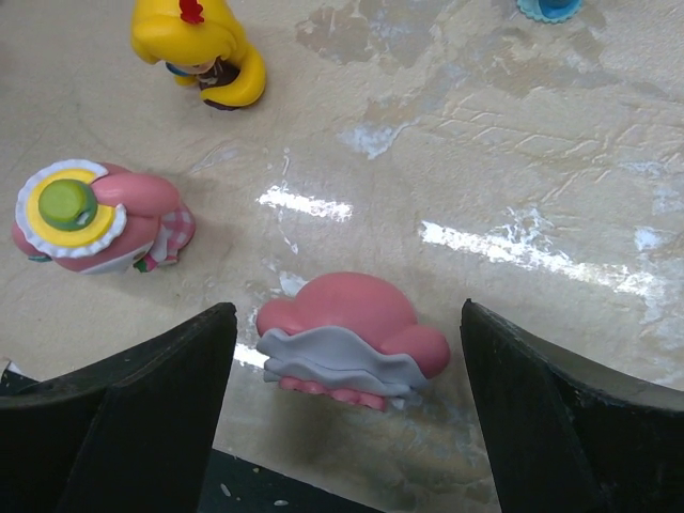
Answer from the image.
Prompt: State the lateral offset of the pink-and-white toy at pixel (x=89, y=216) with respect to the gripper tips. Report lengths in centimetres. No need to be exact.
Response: left by 8

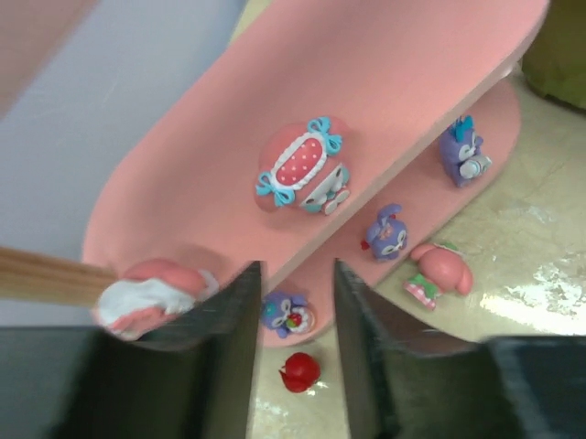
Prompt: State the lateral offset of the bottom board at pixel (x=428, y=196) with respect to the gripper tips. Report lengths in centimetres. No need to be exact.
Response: right by 13

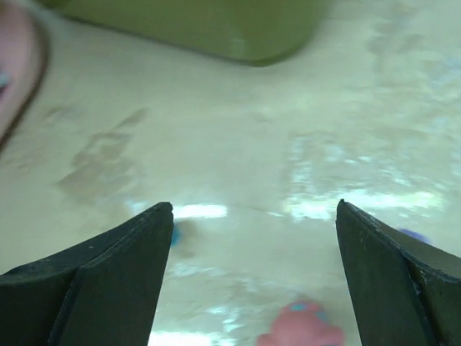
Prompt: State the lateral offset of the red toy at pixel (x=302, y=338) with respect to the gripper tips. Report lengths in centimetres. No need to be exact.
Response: right by 3

